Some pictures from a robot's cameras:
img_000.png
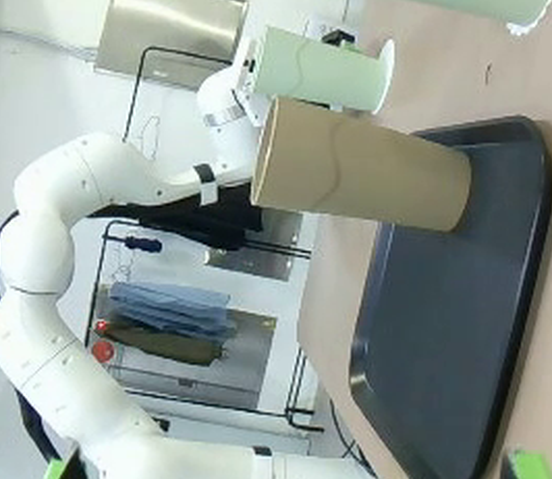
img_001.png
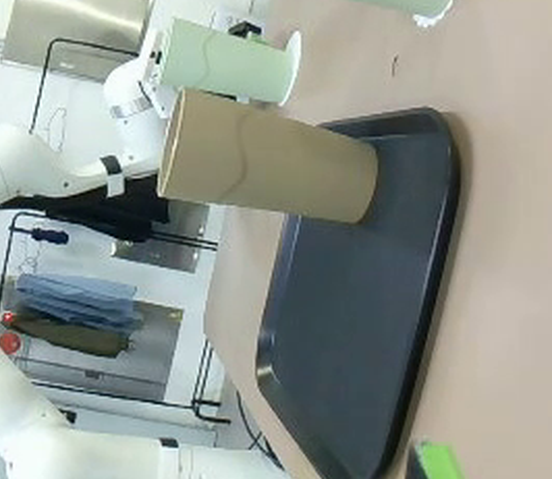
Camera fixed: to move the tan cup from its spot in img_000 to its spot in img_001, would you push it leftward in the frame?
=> Yes.
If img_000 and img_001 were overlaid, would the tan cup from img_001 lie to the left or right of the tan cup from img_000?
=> Left.
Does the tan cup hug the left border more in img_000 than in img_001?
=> No.
